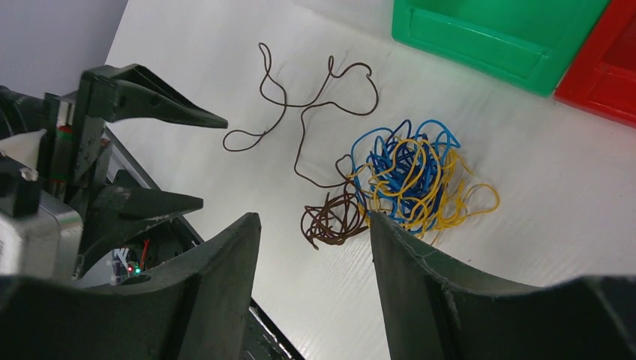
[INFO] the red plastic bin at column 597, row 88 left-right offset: right: 6.3 in
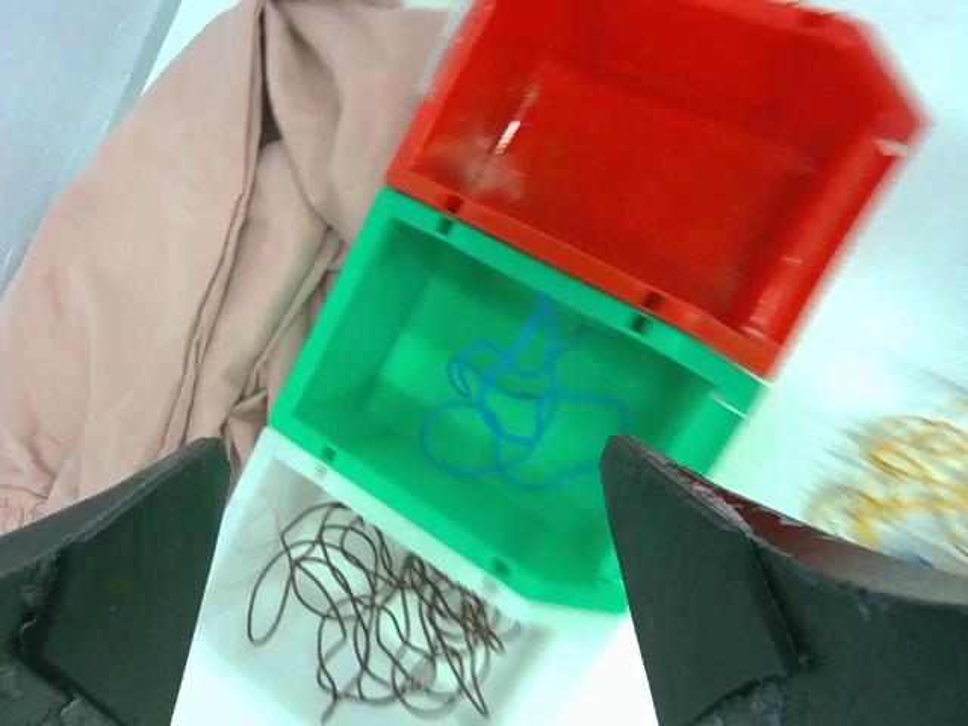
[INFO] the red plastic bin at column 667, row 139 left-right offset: right: 4.8 in
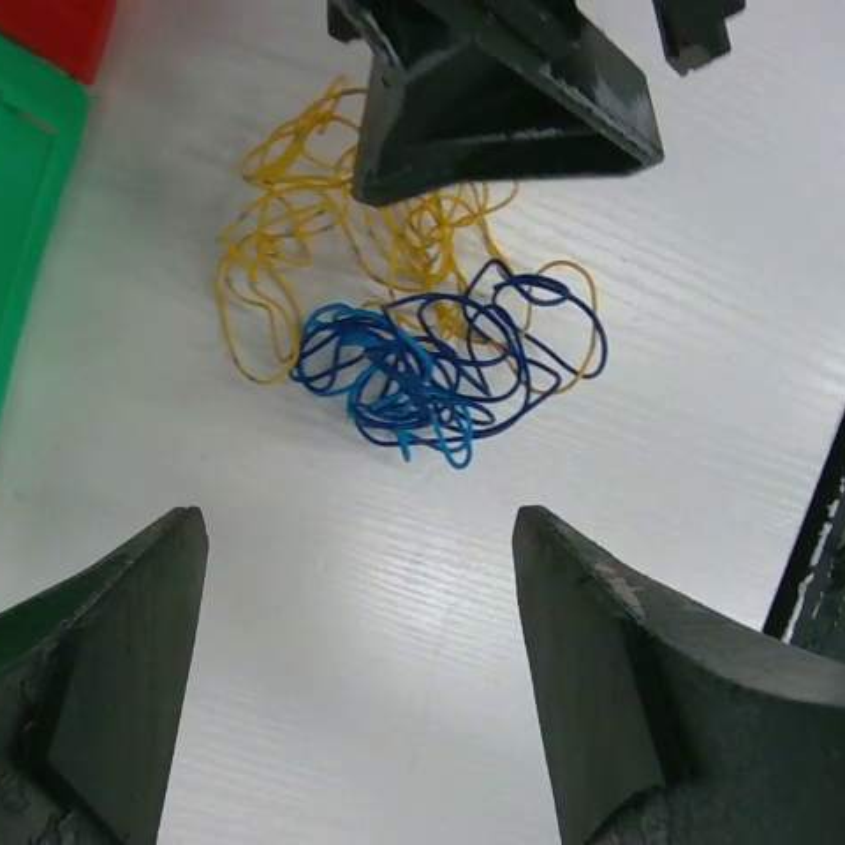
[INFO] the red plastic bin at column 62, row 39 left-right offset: left: 3.2 in
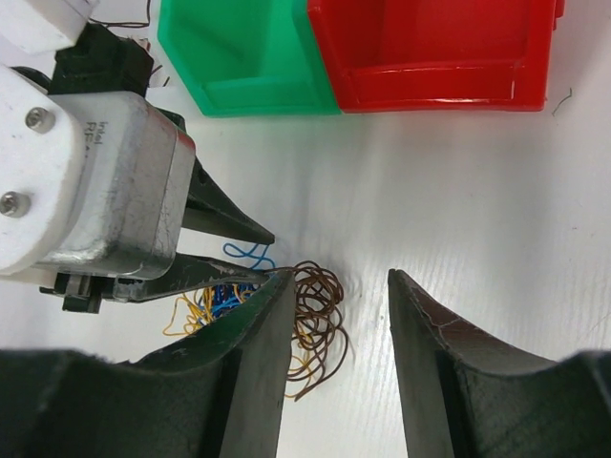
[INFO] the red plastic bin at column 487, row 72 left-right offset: right: 3.0 in
